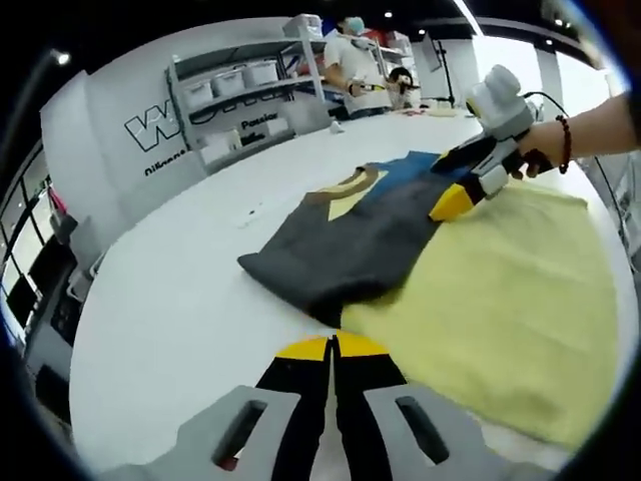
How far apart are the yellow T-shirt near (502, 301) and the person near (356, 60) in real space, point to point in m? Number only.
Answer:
1.576
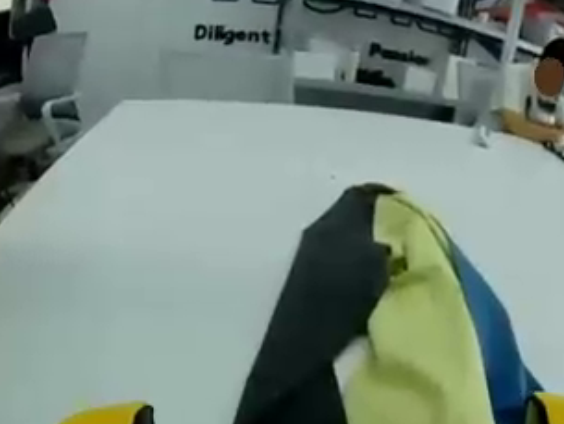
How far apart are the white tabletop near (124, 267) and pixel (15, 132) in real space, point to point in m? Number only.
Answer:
1.956
